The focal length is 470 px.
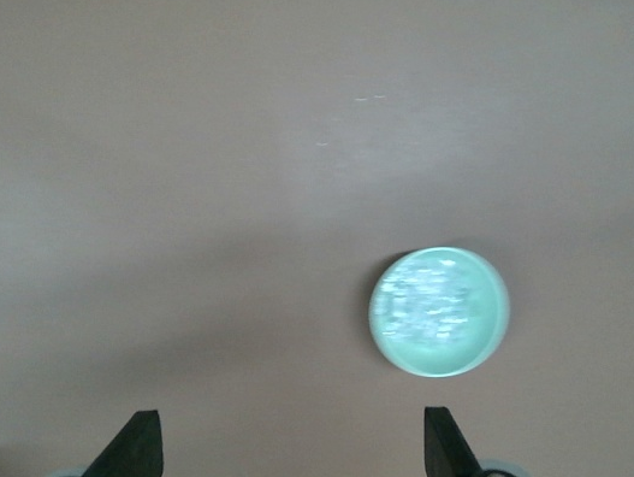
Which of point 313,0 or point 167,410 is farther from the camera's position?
point 167,410

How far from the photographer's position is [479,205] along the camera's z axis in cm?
51.1

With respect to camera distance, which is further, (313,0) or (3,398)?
(3,398)

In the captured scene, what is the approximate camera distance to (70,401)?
0.528m

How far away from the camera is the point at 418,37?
49.4cm

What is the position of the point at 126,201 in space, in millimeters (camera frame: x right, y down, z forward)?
(-206, -40, 508)

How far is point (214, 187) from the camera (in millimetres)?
507

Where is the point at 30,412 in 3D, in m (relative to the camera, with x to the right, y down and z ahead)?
(-0.328, 0.199, 0.529)

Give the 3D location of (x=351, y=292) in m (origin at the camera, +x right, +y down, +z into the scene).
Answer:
(0.039, 0.060, 0.519)

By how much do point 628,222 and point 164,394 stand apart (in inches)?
22.07

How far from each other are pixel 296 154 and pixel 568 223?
31.2 centimetres

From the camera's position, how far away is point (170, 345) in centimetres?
52.3

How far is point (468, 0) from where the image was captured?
49.1 centimetres

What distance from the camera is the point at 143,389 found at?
0.528m

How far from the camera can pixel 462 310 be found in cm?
50.1

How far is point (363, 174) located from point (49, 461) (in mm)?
489

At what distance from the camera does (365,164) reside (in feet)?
1.661

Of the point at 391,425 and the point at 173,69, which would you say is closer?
the point at 173,69

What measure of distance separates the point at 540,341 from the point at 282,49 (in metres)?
0.434

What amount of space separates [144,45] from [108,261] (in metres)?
0.235

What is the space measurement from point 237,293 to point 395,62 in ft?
0.992
